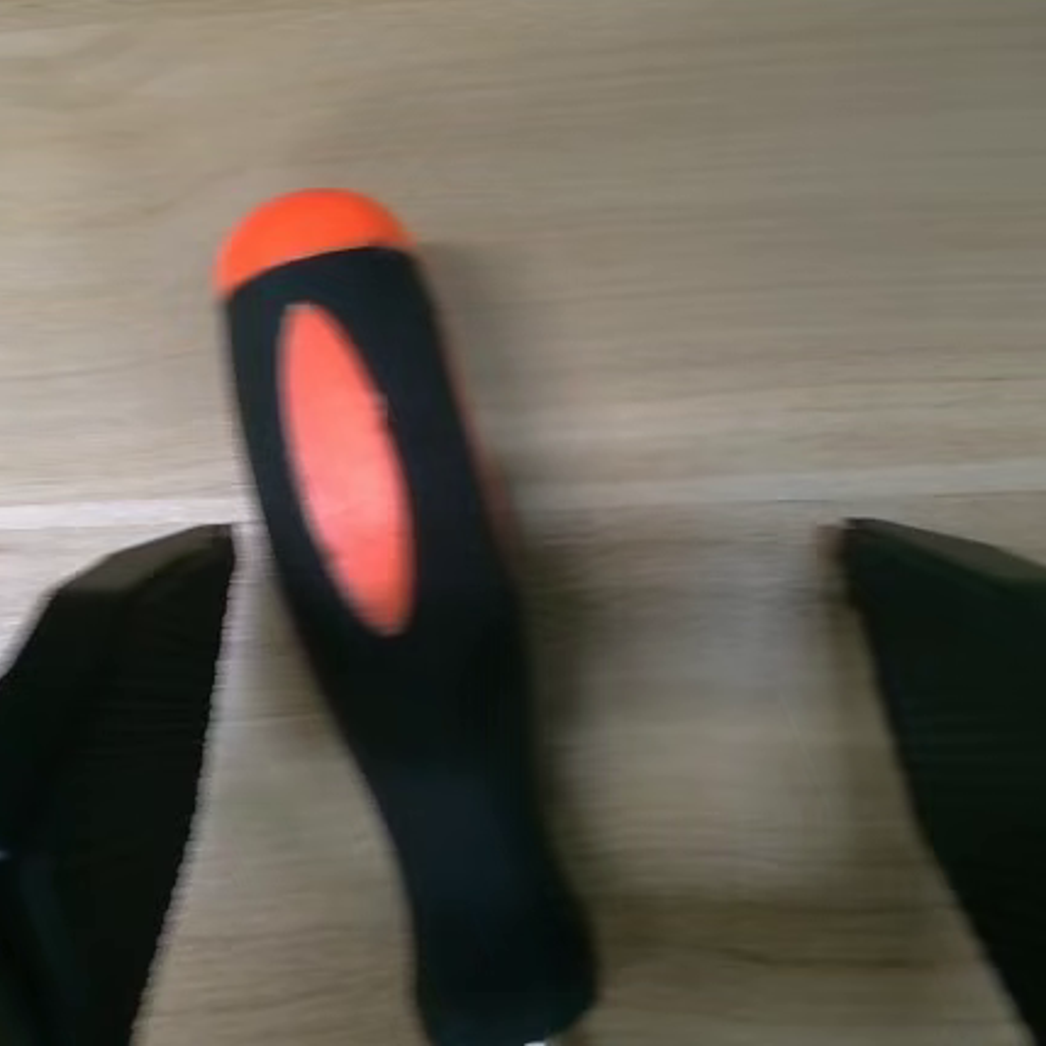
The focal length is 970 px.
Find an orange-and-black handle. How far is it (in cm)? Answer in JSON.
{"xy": [381, 515], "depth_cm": 9.7}
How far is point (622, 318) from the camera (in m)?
0.123
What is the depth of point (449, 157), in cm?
13.1
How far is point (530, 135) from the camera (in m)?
0.131
